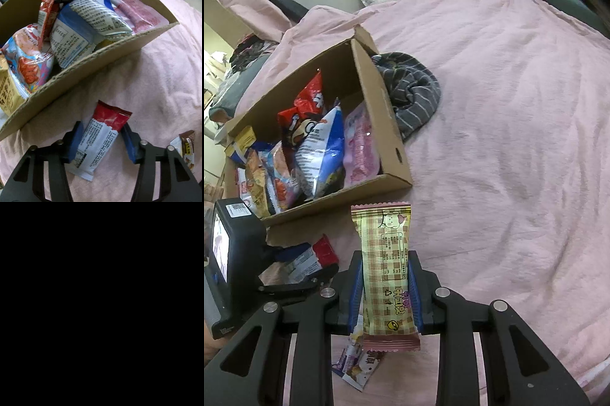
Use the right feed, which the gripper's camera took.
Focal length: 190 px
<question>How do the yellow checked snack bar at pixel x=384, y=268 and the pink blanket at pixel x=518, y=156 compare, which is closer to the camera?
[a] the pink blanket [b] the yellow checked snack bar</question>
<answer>[b]</answer>
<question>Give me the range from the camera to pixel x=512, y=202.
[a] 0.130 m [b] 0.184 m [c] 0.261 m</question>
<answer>[b]</answer>
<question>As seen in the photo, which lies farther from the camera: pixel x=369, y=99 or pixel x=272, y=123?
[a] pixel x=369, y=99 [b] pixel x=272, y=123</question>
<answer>[b]</answer>
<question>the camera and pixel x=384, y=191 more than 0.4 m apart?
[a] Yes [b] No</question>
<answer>[b]</answer>
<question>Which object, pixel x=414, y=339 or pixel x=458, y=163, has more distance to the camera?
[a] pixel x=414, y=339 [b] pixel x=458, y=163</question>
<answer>[b]</answer>
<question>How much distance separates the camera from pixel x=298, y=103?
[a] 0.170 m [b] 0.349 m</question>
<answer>[a]</answer>
